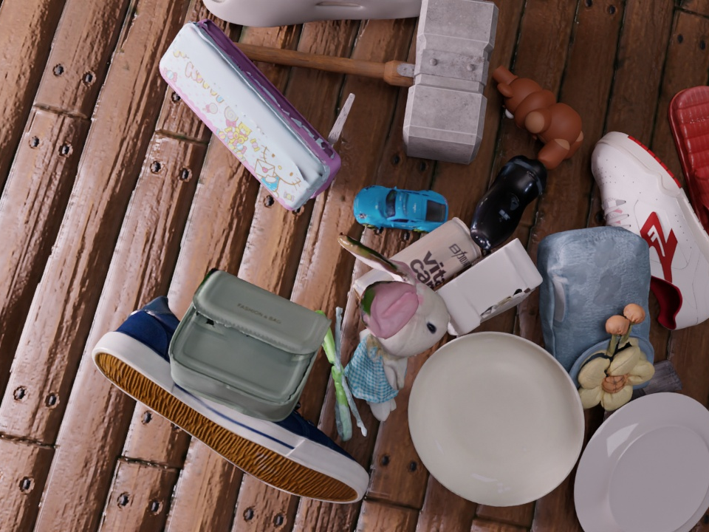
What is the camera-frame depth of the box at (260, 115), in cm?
71.0
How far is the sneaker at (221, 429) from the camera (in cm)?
67.9
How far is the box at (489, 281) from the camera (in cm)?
71.6
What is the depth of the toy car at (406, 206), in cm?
75.1
